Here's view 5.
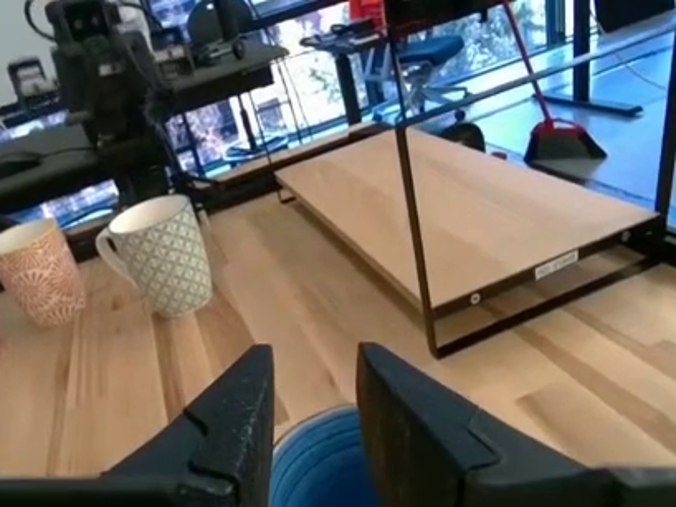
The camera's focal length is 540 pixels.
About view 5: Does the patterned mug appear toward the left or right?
left
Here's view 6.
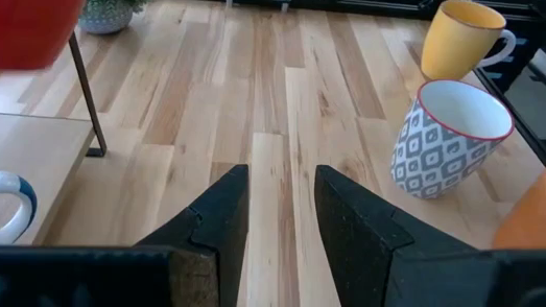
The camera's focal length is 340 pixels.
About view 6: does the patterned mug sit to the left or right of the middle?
right
